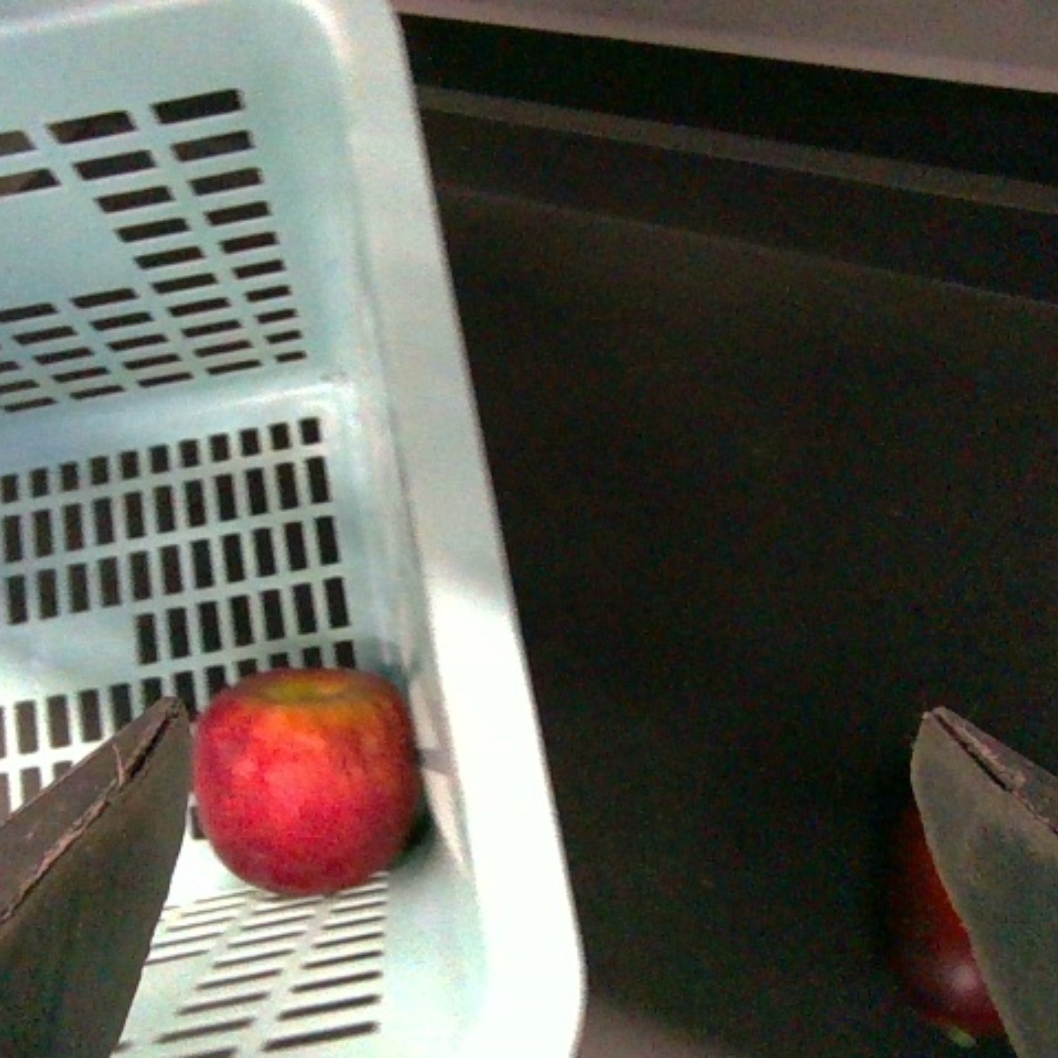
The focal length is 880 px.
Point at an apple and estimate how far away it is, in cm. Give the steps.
Pixel: (305, 750)
Edge pixels: (307, 668), (307, 893)
Size in pixels = 893 − 668 = 225 px
Physical size ≈ 7.4 cm
Depth = focal length × physical size / size in pixels = 880 × 7.4 / 225 = 28.9 cm
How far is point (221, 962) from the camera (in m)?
0.249
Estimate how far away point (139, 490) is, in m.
0.380
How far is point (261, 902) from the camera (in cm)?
30.0
